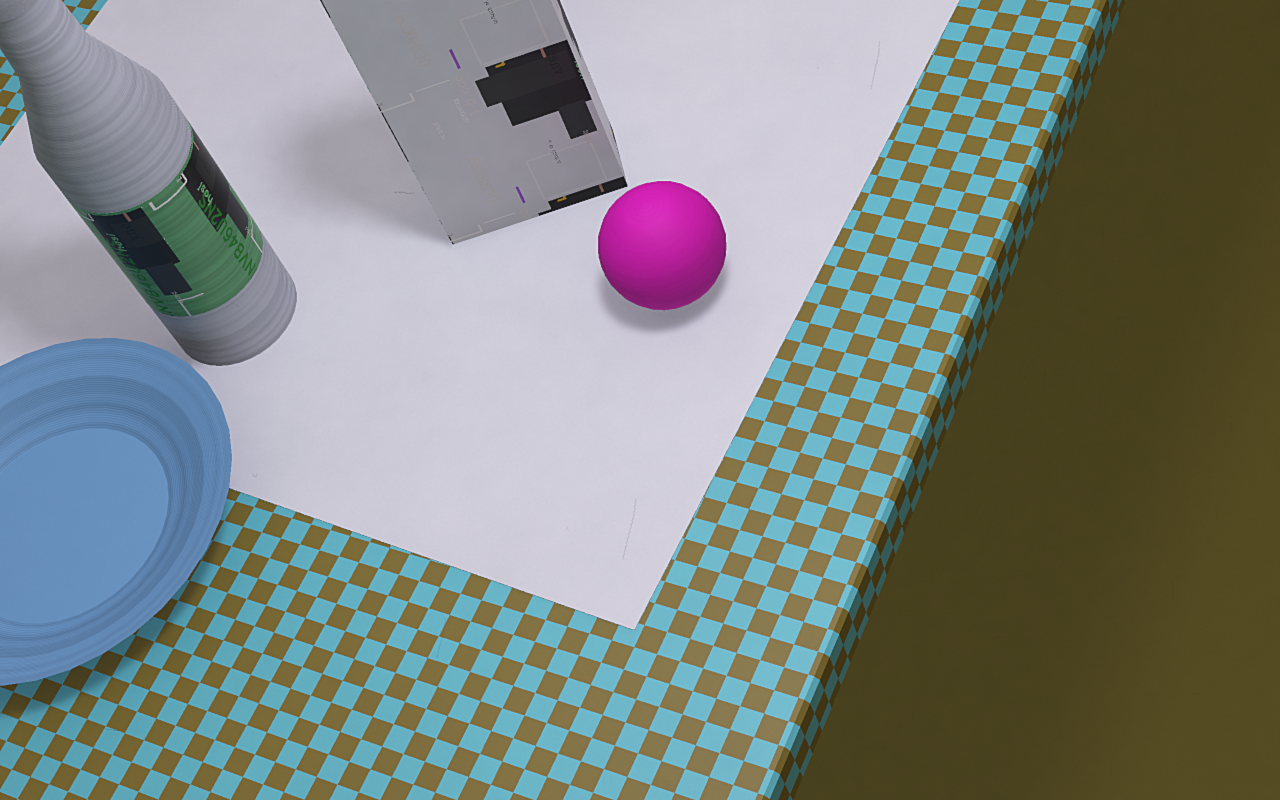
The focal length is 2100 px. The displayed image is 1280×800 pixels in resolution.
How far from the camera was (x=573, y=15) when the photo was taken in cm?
102.3

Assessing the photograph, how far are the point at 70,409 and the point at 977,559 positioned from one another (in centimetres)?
93.4

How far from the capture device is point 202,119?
1050mm

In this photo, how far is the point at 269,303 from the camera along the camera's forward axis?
945 mm

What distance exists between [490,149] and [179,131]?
0.442ft

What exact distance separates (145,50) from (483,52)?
0.960 ft

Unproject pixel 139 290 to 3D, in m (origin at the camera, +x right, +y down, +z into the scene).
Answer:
(-0.220, -0.048, 0.922)

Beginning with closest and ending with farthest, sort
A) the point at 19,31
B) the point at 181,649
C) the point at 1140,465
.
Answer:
1. the point at 19,31
2. the point at 181,649
3. the point at 1140,465

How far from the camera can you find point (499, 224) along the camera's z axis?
3.140 feet

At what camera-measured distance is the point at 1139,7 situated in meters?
1.982

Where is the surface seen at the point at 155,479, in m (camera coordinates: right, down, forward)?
(-0.214, 0.035, 0.927)

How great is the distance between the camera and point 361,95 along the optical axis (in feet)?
3.380

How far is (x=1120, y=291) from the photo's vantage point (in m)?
1.817

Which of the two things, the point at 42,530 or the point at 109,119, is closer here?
the point at 109,119

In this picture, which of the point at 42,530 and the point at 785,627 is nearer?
the point at 785,627

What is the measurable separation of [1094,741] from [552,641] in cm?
87.2

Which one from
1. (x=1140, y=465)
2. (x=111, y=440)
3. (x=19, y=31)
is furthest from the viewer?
(x=1140, y=465)

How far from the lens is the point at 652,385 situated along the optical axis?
2.925ft

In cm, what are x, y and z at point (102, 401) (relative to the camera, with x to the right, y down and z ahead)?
(-24.4, 0.1, 95.3)

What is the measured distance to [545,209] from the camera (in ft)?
3.134

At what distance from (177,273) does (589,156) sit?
187mm

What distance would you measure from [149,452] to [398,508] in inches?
5.00

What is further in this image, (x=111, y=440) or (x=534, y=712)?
(x=111, y=440)
